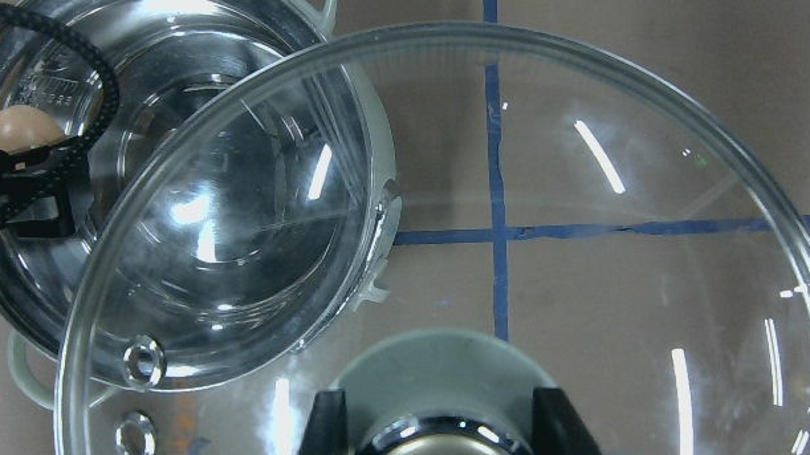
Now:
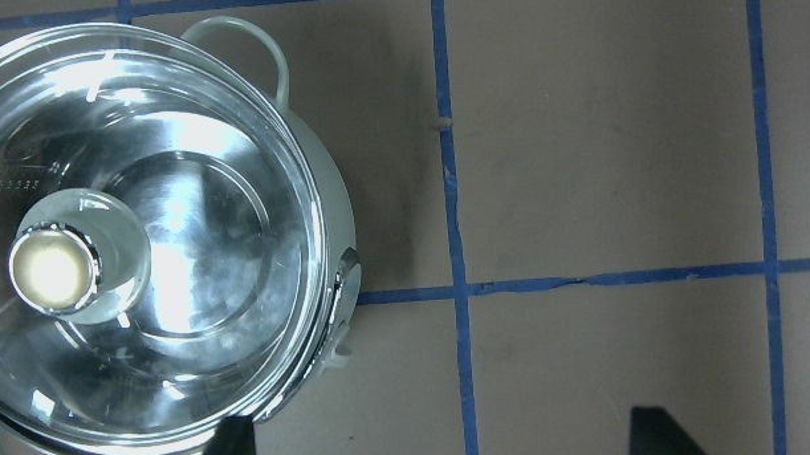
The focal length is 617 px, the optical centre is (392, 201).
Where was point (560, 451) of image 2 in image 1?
[595, 403]
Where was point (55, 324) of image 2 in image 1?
[81, 242]
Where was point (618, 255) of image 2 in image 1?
[668, 202]
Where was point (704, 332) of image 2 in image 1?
[754, 286]
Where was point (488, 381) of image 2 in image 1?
[524, 328]
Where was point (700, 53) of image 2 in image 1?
out of view
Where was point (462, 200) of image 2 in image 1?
[505, 140]
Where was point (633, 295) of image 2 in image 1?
[681, 245]
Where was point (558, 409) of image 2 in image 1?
[596, 359]
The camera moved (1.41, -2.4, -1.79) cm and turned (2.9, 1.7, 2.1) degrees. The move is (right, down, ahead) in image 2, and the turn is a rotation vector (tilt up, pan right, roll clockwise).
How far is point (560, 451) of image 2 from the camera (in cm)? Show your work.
Same point in image 1: (595, 403)
Lens distortion: small
Corrected for the turn = (595, 403) rotated by (-2.9, -1.7, -2.1) degrees = (586, 429)
Parallax in x = 586 − 560 = 26 px
Pixels from centre = 586 − 392 = 194 px
Depth = (focal length × move right − pixels from centre × move ahead) / parallax = (617 × 1.41 − 194 × (-1.79)) / 26 = (869.97 − (-347.26)) / 26 = 1217.23 / 26 = 46.8 cm
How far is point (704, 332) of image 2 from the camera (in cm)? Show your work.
Same point in image 1: (754, 286)
Lens distortion: small
Corrected for the turn = (754, 286) rotated by (-2.9, -1.7, -2.1) degrees = (736, 303)
Parallax in x = 736 − 704 = 32 px
Pixels from centre = 736 − 392 = 344 px
Depth = (focal length × move right − pixels from centre × move ahead) / parallax = (617 × 1.41 − 344 × (-1.79)) / 32 = (869.97 − (-615.76)) / 32 = 1485.73 / 32 = 46.4 cm
